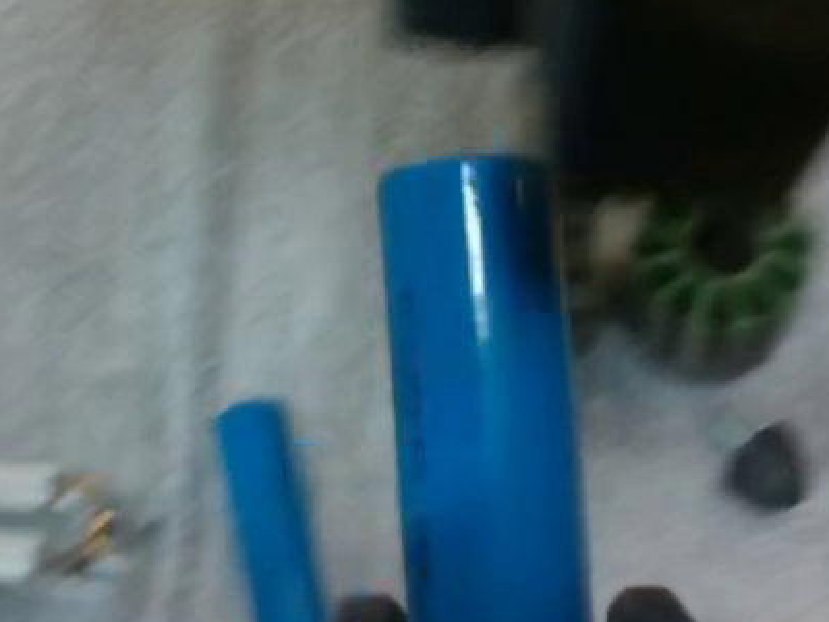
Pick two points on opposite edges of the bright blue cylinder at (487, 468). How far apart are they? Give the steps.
Actual span ≈ 1.4 cm
Opposite edges: (399, 475), (579, 462)
Span in pixels = sqrt((579 - 399)^2 + (475 - 462)^2) = 180 px
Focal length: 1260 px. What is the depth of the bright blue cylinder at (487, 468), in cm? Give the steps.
Distance from the camera = focal length * actual span / span in pixels = 1260 * 1.4 / 180 = 9.8 cm
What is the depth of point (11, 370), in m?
0.331
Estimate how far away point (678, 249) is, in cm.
28.3
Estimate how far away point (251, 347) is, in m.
0.326
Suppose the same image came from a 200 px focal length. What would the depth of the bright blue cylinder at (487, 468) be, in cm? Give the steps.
Distance from the camera = focal length * actual span / span in pixels = 200 * 1.4 / 180 = 1.6 cm
